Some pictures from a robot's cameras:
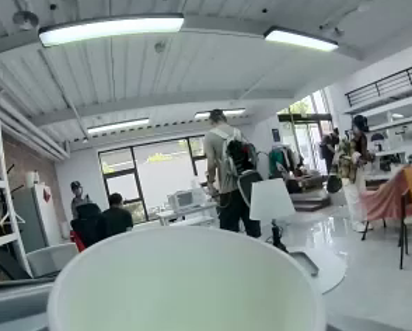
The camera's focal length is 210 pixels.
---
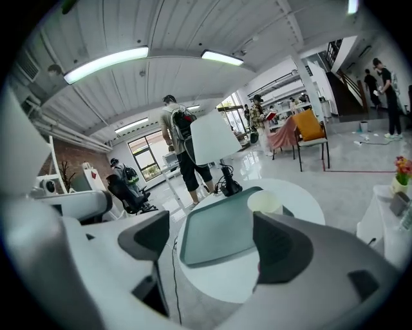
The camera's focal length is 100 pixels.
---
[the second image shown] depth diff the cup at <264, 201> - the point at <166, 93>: -2.31 meters
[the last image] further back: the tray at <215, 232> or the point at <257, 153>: The point at <257, 153>
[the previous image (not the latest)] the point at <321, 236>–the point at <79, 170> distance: 5.15 meters
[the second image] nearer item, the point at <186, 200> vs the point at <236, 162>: The point at <186, 200>
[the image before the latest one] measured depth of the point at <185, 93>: 4.02 meters
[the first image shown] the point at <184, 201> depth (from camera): 2.70 meters
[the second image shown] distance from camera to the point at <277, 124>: 2.66 meters
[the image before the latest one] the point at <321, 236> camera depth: 2.81 meters
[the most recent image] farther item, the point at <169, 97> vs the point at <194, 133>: The point at <169, 97>
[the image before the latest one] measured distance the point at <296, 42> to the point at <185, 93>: 2.17 meters
